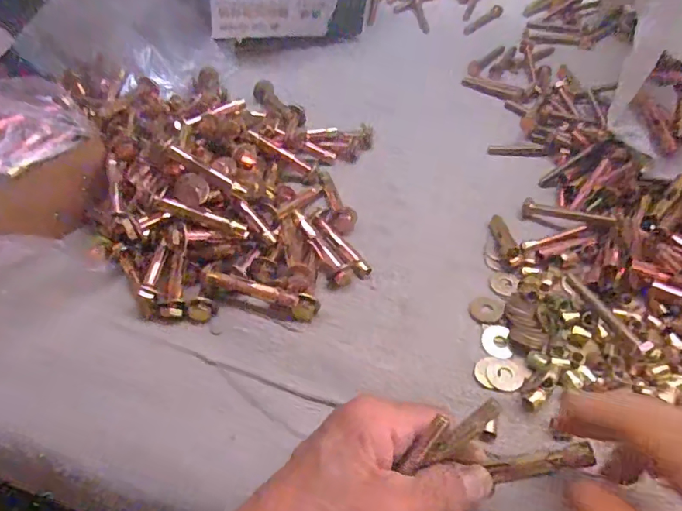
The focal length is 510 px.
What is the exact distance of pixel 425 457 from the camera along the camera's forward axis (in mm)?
215

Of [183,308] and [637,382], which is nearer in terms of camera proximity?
[637,382]

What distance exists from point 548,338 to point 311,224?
0.171 metres

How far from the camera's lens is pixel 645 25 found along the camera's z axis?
1.156 feet

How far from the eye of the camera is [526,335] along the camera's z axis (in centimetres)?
30.9

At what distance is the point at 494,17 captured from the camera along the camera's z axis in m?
0.577

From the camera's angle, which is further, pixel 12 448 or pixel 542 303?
pixel 12 448

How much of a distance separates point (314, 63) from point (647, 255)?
1.188 ft

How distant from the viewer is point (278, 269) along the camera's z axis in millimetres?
335

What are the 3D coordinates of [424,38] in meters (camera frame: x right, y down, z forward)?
(0.092, -0.240, 0.558)

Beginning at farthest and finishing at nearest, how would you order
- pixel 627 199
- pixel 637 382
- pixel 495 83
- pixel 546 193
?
pixel 495 83, pixel 546 193, pixel 627 199, pixel 637 382

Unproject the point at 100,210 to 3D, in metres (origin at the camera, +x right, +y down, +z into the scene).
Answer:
(-0.170, -0.032, 0.356)

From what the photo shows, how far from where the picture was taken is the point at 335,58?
53.2 cm

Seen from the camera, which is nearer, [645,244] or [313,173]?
[645,244]

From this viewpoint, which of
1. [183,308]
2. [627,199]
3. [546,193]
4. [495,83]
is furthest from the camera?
[495,83]

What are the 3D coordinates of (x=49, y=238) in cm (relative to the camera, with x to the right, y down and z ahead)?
(-19.8, -1.2, 34.3)

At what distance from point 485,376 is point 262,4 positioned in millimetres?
410

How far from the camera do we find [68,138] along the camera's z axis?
1.150ft

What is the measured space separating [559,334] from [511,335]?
0.028m

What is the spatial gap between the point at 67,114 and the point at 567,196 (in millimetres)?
366

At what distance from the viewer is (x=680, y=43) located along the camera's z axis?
34.5 centimetres

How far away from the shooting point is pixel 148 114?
1.336 feet

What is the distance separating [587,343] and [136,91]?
1.285 ft
